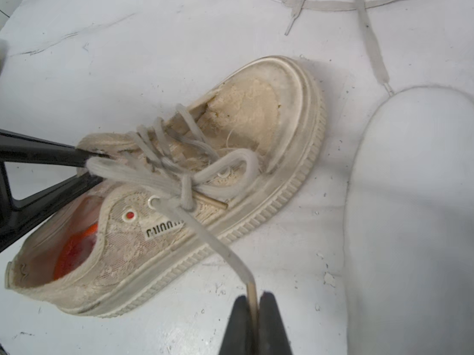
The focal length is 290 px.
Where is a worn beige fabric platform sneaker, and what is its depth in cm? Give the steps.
Pixel: (219, 164)
Edges: (10, 288), (317, 85)
Size in the image = sqrt((317 - 10)^2 + (288 - 85)^2) = 368 px
Physical size ≈ 23.7 cm
Depth = focal length * physical size / size in the image = 290 * 23.7 / 368 = 18.7 cm
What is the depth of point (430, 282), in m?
0.16
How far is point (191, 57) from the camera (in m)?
0.32
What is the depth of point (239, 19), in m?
0.32
